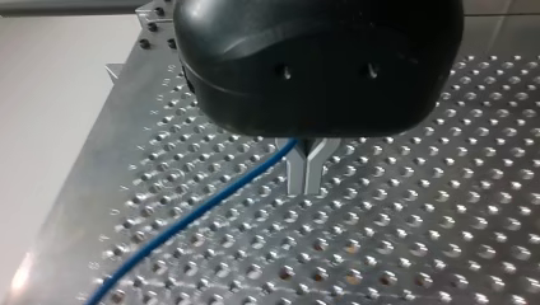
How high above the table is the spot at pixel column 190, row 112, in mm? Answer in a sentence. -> It's 0 millimetres up.
